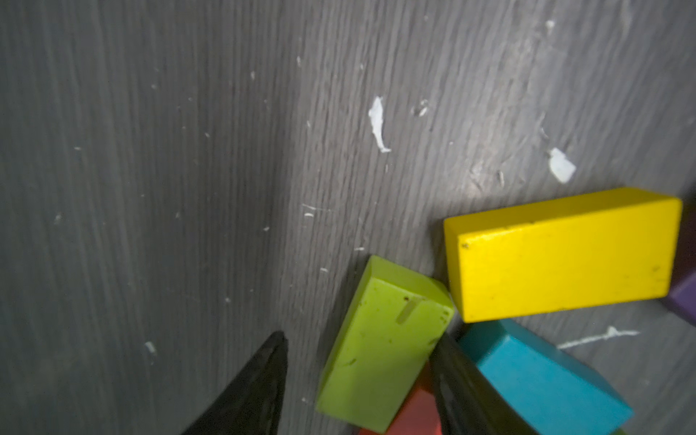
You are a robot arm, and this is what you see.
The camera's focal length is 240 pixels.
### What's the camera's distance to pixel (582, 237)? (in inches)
about 2.7 inches

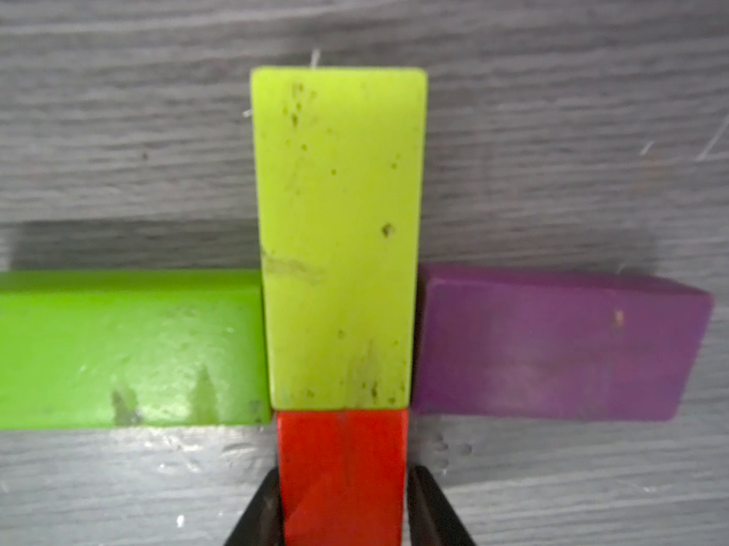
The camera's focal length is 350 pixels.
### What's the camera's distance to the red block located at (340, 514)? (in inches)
about 3.0 inches

